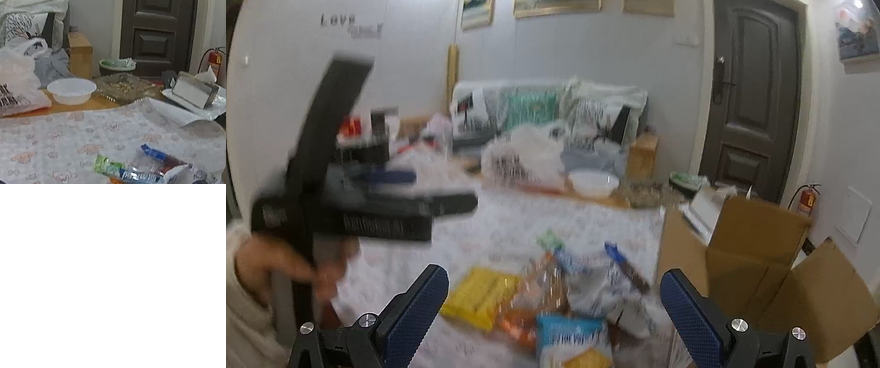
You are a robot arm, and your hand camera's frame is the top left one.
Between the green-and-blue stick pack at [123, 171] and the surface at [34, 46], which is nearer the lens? It looks like the green-and-blue stick pack at [123, 171] is nearer.
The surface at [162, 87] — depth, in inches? Close to 26.4 inches.
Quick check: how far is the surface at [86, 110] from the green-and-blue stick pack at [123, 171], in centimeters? About 28.3 centimeters, straight-line.
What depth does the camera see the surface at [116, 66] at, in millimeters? Approximately 1583 millimeters.
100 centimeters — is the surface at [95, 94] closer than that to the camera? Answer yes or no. yes
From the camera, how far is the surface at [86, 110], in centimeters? Its depth is about 57.0 centimeters.
